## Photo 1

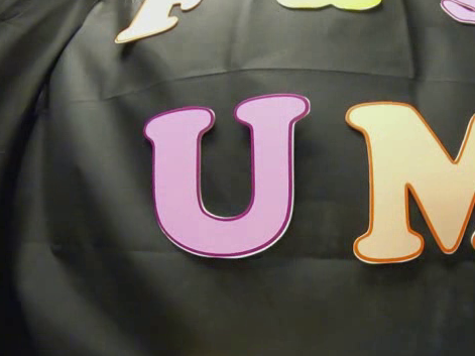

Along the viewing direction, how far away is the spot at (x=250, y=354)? The depth is 50.7 cm.
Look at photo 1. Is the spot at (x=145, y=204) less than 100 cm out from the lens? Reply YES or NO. YES.
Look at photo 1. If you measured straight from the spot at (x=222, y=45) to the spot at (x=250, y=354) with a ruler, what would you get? It comes to 72.3 cm.
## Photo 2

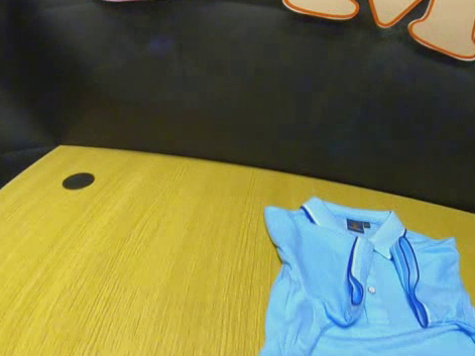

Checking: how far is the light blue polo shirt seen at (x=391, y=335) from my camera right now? Its depth is about 25.6 cm.
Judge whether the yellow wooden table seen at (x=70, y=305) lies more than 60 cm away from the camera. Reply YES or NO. NO.
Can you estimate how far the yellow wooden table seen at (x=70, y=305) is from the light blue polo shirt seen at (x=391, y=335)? My estimate is 32.8 cm.
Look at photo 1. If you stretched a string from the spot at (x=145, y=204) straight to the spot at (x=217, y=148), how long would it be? The distance is about 18.5 cm.
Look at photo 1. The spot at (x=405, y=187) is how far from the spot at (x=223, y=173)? Around 31.2 cm.
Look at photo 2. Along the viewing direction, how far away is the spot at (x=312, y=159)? I'd estimate 55.8 cm.
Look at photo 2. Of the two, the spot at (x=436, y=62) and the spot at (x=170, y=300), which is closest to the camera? The nearer one is the spot at (x=170, y=300).
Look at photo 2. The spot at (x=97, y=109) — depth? I'd estimate 54.8 cm.
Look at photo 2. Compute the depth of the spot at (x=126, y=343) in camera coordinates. It's 23.7 cm away.
